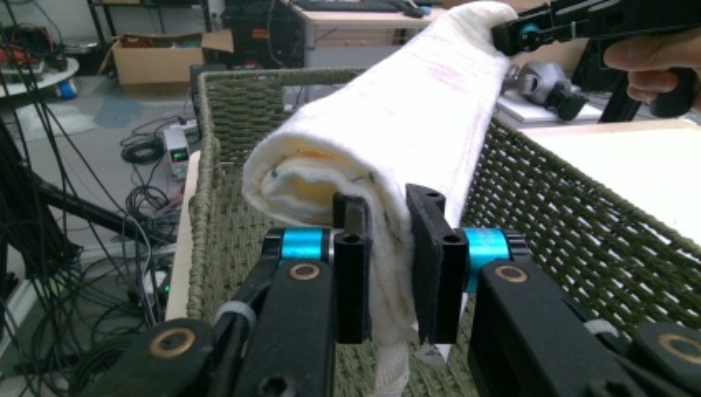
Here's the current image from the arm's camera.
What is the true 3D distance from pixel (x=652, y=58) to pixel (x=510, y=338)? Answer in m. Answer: 0.276 metres
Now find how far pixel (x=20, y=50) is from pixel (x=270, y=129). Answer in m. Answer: 2.531 metres
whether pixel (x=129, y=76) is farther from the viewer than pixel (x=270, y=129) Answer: Yes
